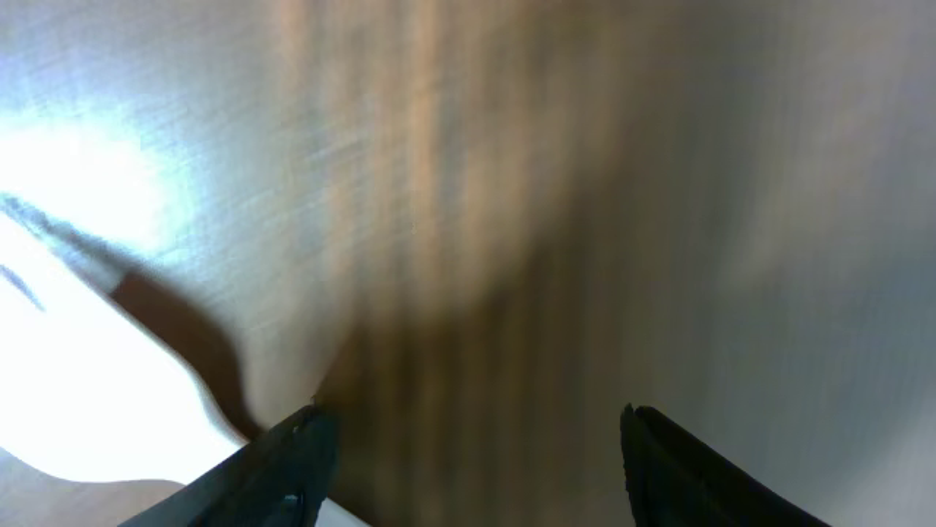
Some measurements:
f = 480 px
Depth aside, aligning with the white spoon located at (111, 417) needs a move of 7cm to the left and 1cm up.
